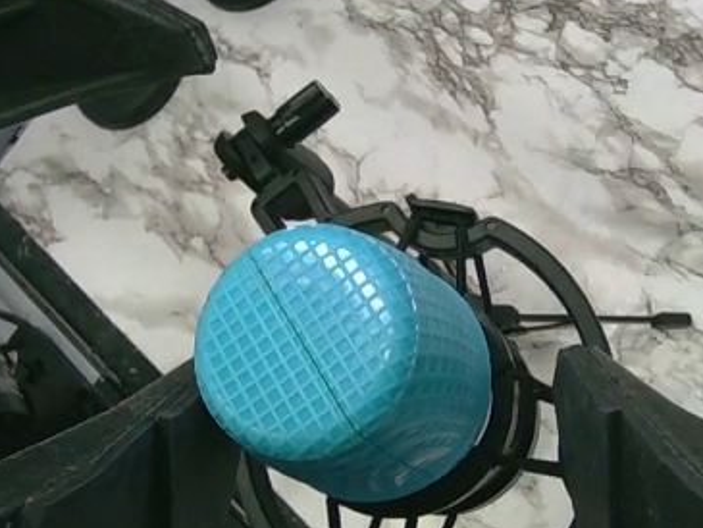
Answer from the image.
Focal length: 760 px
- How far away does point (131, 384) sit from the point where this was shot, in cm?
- 58.2cm
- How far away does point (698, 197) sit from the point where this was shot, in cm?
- 44.3cm
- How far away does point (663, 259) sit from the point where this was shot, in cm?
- 44.3cm
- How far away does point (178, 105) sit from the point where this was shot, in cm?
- 63.5cm
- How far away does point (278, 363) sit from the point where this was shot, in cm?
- 11.0cm
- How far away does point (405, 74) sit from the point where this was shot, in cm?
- 55.3cm
